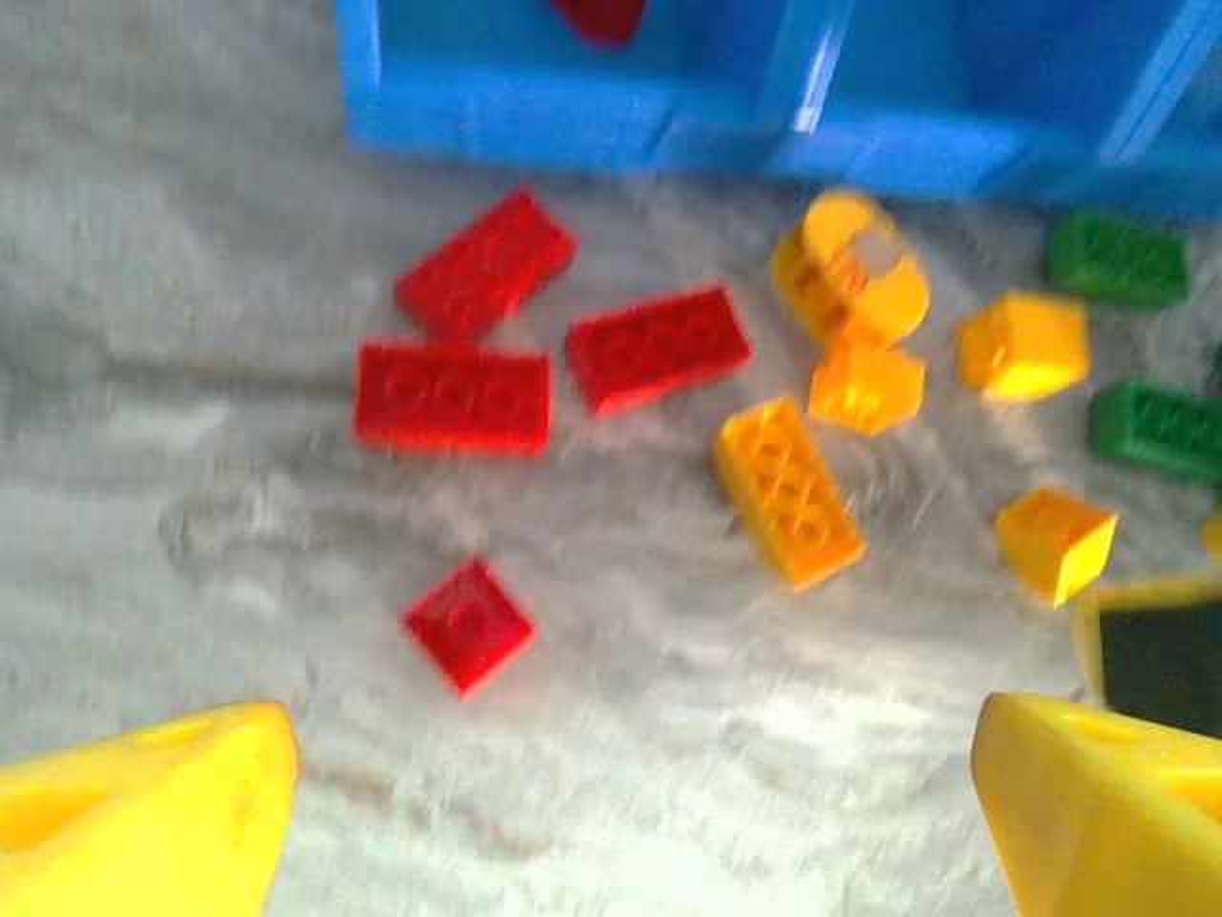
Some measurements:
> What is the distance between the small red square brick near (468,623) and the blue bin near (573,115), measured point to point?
about 17.5 cm
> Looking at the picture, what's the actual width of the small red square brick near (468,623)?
about 3.0 cm
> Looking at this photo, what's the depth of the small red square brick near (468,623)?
about 23.6 cm
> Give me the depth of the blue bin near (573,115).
about 25.8 cm
